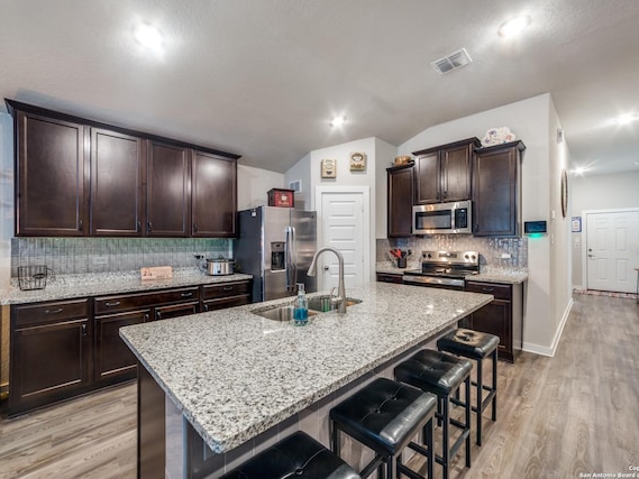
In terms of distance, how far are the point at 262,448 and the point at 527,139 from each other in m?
4.01

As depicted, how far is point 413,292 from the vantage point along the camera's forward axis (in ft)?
7.83

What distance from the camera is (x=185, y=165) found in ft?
11.4

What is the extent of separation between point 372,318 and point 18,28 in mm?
2928

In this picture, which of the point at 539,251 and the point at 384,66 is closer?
the point at 384,66

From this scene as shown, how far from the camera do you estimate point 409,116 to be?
3762mm

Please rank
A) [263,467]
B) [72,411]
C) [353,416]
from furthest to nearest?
1. [72,411]
2. [353,416]
3. [263,467]

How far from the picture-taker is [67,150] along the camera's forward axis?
269 centimetres

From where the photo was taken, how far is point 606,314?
198 inches

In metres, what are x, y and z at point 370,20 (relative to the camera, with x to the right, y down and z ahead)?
(0.37, -1.61, 2.15)

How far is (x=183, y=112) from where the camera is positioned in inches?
118

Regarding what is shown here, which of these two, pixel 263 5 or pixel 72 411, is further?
pixel 72 411

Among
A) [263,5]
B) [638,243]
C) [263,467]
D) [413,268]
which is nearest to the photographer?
[263,467]

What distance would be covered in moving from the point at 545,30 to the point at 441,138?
1.80 m

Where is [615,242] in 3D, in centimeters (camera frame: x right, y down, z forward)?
(682, 7, 680)

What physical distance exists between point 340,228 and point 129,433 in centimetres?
310

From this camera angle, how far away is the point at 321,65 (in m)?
2.61

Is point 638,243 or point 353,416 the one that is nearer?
point 353,416

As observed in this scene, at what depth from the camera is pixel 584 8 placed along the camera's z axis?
212 centimetres

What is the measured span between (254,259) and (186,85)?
77.8 inches

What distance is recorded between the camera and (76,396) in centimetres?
251

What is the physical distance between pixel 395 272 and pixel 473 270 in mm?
959

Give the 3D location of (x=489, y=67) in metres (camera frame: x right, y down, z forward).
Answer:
(1.62, -1.65, 2.82)
